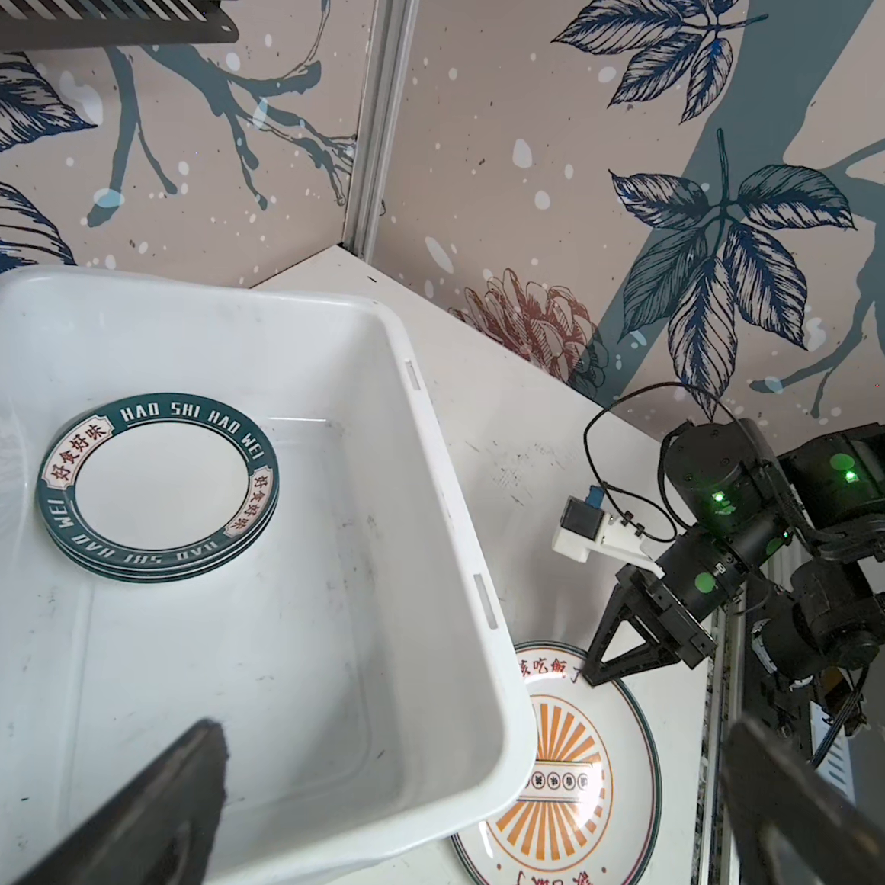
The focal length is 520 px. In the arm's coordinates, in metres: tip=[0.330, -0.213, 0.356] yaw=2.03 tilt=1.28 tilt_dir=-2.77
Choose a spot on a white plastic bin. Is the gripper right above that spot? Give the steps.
White plastic bin: at (16, 674)
Spot straight below the gripper: below the image
Error right in the image ≈ -0.222 m
Error up in the image ≈ 0.119 m
Image right, in the arm's axes = (cos(yaw), sin(yaw)) = (cos(2.03), sin(2.03)) = (-0.443, 0.896)
Image up, in the arm's axes = (-sin(yaw), cos(yaw)) = (-0.896, -0.443)
Move = error right · image right + error up · image up = -0.222 · (-0.443, 0.896) + 0.119 · (-0.896, -0.443) = (-0.008, -0.252) m
New position = tip + move = (0.330, -0.213) + (-0.008, -0.252) = (0.322, -0.465) m
Distance to move = √((-0.008)² + (-0.252)²) = 0.252 m
Lined up (within 0.02 m)? 0.252 ≥ 0.02, so no
